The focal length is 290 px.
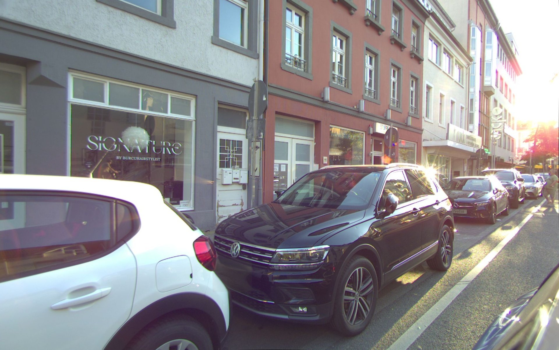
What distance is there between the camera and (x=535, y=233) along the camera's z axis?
7225 millimetres

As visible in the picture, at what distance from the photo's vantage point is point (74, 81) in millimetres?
5094

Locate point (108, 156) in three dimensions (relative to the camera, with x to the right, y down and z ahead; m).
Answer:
(-5.81, -0.50, 10.05)

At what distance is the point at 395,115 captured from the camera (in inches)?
536

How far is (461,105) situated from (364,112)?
14259 millimetres

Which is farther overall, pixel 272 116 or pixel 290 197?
pixel 272 116

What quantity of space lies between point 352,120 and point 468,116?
16.8 meters

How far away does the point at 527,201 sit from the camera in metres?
15.2

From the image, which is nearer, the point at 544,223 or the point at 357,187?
the point at 357,187

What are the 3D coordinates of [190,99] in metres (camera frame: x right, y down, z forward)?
(-1.97, -1.59, 6.67)

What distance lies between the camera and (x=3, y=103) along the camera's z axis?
187 inches

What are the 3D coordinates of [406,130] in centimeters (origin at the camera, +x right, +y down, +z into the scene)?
(659, -200, 1458)

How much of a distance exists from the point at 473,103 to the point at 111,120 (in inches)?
1068

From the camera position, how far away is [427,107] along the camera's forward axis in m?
17.4

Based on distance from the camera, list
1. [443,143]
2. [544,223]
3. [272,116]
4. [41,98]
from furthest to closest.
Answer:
1. [443,143]
2. [544,223]
3. [272,116]
4. [41,98]

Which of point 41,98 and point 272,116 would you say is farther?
point 272,116

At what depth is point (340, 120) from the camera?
1054cm

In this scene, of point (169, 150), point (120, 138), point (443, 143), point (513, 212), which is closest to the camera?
point (120, 138)

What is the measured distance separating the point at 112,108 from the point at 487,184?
481 inches

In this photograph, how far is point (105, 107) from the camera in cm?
535

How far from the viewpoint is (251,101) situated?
16.5 ft

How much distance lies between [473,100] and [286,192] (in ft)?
88.2

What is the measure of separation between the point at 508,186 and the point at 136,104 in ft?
42.8
